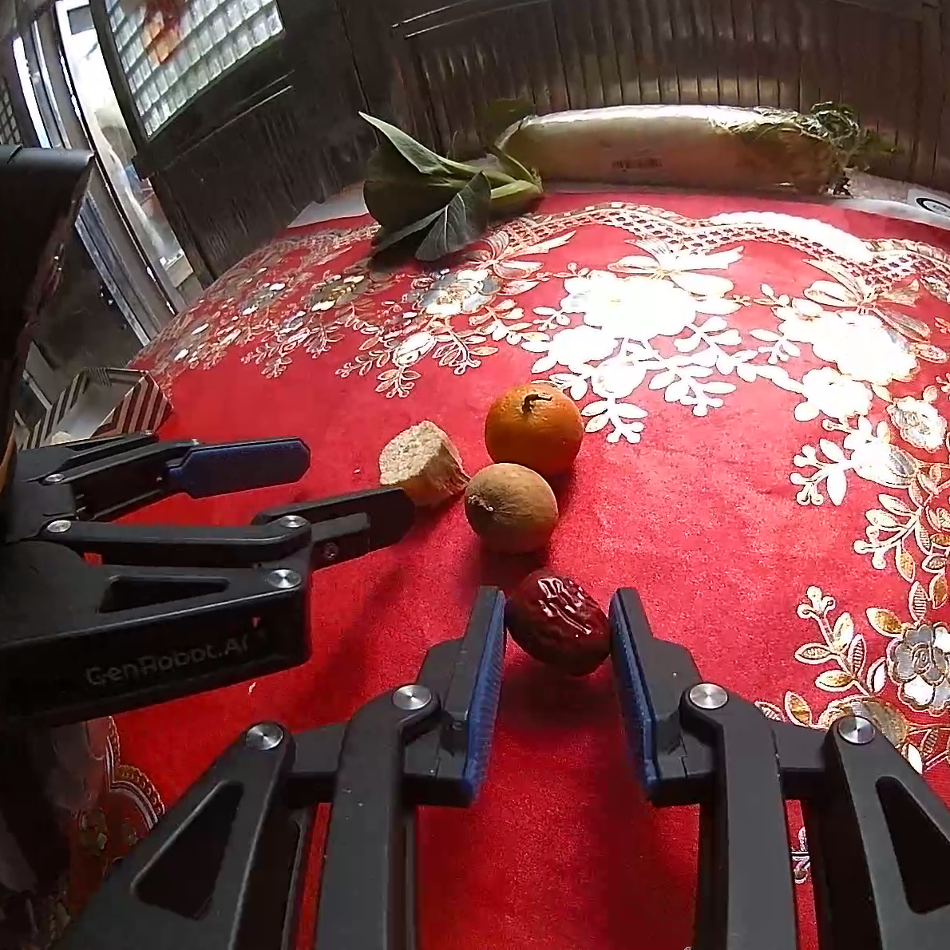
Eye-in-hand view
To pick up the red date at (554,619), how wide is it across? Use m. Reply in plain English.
To grasp the red date at (554,619), the gripper must open about 0.027 metres.
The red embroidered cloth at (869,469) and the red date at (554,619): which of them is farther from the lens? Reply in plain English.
Comparing the red date at (554,619) and the red embroidered cloth at (869,469), the more distant object is the red embroidered cloth.
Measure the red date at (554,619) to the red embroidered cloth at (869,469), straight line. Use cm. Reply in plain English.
Going straight from the red date at (554,619) to the red embroidered cloth at (869,469) covers 12.1 centimetres.
